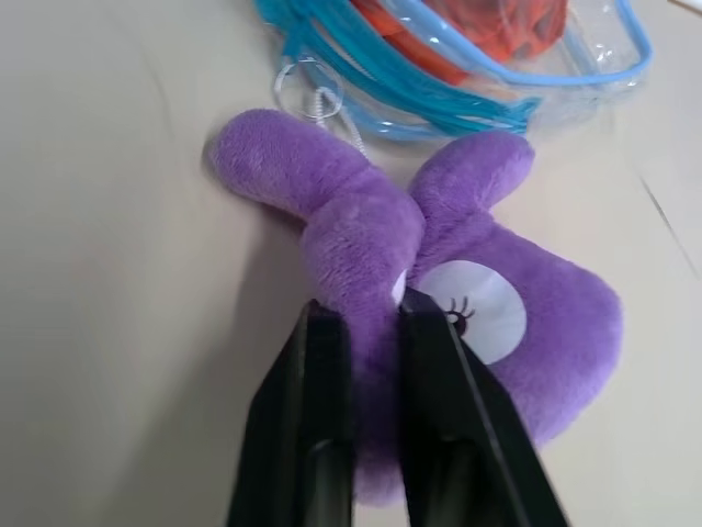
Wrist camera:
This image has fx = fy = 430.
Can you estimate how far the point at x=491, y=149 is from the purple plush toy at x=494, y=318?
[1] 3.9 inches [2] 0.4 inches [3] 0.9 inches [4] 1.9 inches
4
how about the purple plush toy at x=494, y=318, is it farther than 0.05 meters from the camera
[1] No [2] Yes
2
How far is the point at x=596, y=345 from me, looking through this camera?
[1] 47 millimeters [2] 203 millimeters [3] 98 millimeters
3
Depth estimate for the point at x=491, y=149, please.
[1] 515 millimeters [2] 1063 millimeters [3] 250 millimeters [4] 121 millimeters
4
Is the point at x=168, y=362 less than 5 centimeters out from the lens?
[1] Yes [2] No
2
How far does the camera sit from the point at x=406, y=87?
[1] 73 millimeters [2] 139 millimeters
2
